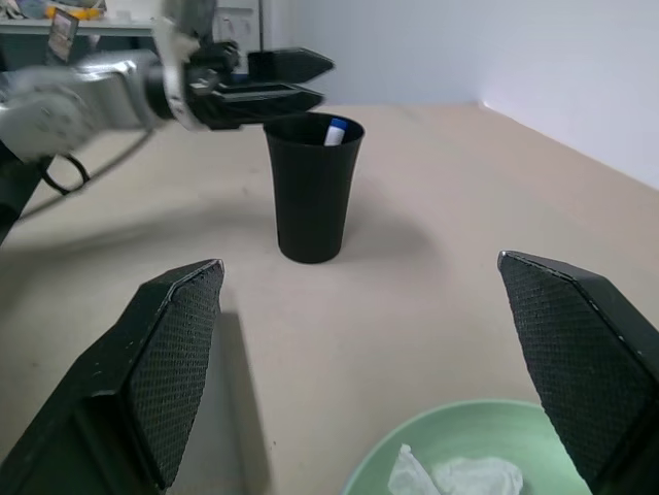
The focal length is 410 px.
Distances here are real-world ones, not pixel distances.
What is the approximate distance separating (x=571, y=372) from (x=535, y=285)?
2.0cm

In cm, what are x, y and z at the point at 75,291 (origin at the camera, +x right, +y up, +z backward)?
(-19.4, -3.4, -32.0)

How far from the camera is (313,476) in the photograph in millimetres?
209

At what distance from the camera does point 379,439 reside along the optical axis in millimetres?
229

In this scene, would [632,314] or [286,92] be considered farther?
[286,92]

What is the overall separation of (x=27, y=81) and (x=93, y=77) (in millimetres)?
46

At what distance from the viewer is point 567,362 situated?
7.3 centimetres

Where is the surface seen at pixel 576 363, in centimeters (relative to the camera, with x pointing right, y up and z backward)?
(4.6, -2.0, -7.1)

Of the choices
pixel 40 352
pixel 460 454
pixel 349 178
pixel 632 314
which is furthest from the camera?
pixel 349 178

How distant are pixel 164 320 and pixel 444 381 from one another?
0.783 feet

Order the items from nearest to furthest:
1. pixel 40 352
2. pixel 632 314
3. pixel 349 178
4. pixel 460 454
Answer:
pixel 632 314 < pixel 460 454 < pixel 40 352 < pixel 349 178

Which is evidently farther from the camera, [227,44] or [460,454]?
[227,44]

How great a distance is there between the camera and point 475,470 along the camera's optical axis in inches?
8.12

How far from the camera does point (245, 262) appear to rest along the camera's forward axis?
0.363 meters

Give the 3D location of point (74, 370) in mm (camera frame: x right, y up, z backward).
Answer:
(-37, -18, -61)

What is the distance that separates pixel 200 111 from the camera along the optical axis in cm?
30.0

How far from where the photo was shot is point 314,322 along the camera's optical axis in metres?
0.307

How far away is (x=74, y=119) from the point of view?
30.8 centimetres

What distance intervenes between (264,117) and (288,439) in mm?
214

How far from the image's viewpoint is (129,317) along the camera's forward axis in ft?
0.228

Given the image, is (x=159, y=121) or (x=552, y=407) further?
(x=159, y=121)

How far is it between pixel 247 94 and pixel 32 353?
0.227 m

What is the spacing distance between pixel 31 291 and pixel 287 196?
8.50 inches
